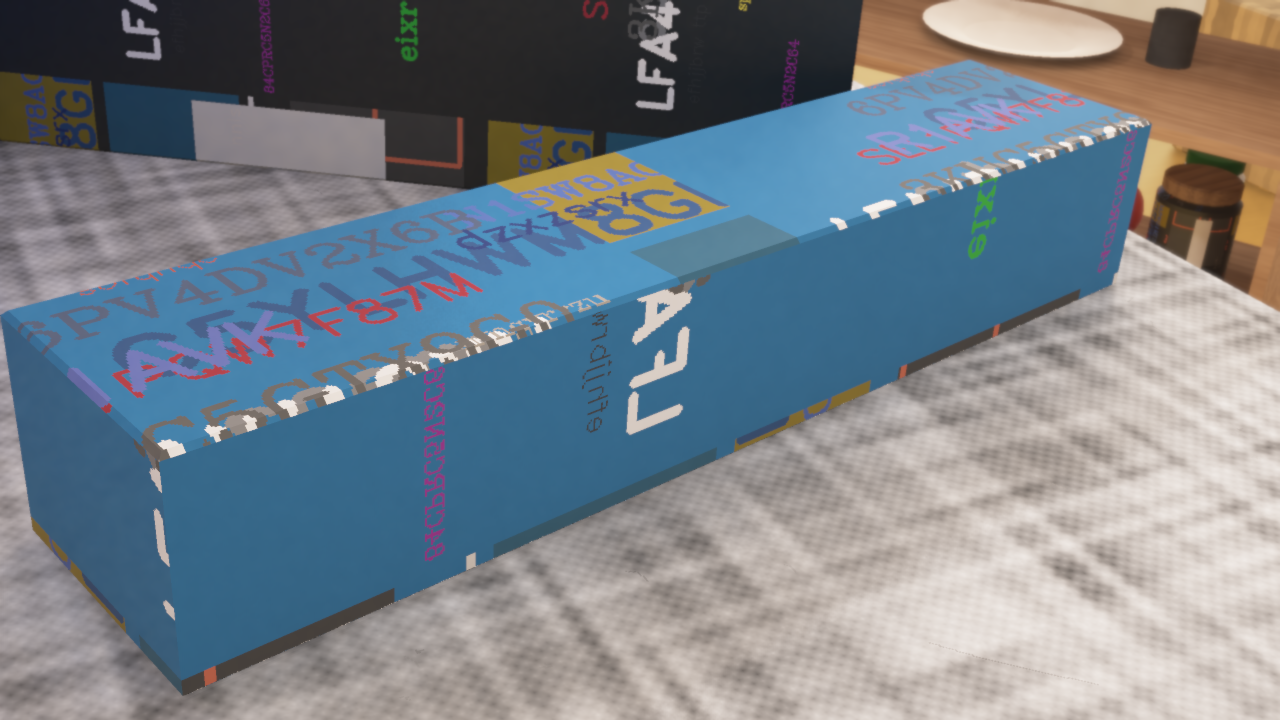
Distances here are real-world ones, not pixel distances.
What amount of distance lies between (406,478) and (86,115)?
183mm

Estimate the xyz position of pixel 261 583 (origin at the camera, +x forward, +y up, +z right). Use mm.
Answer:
(195, -28, -47)

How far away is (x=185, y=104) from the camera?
0.34 m

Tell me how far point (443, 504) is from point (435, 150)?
146 millimetres

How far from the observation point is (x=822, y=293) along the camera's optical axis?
252 mm

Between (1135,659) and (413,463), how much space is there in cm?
10.2

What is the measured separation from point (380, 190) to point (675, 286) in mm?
133

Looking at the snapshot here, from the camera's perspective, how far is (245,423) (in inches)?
7.26

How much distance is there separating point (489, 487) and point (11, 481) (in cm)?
7.6

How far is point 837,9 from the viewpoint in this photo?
315mm

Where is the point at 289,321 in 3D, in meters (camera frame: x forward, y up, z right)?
(0.208, 0.005, -0.047)

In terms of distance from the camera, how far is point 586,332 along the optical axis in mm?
217

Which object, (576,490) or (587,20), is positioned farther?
(587,20)

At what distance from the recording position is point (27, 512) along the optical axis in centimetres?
22.7

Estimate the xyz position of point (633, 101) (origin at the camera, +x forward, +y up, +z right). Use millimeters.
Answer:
(330, 55, -1)

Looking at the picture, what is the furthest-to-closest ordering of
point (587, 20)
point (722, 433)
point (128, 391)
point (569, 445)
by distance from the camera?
1. point (587, 20)
2. point (722, 433)
3. point (569, 445)
4. point (128, 391)

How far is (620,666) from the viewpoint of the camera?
0.20 m

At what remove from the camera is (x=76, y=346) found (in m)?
0.20

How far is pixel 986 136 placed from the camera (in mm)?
289

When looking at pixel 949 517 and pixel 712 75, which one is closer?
pixel 949 517

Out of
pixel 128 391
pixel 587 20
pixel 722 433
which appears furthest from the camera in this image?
pixel 587 20

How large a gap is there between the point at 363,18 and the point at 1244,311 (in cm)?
19.1
